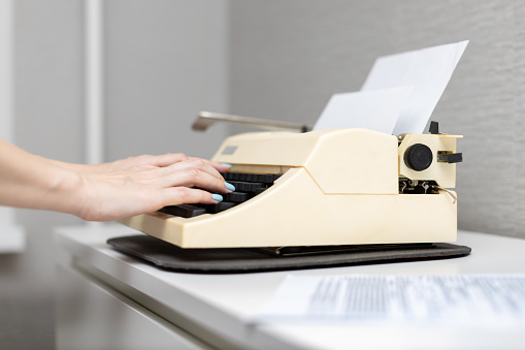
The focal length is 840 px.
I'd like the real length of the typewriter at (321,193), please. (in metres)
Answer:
Looks like 0.366 m.
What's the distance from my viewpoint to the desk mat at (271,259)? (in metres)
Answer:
0.862 m.
